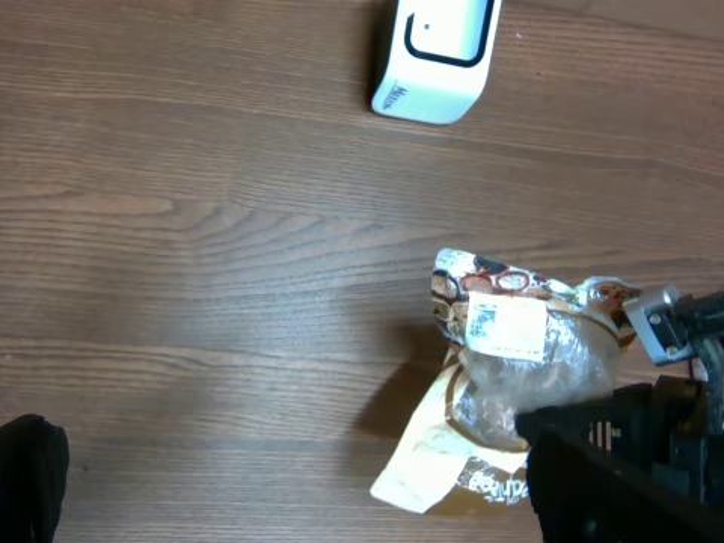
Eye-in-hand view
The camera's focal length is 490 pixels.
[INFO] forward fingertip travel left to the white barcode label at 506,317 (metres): 0.197
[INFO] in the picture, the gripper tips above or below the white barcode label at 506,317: below
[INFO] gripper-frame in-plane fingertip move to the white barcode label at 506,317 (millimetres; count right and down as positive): +137, +90
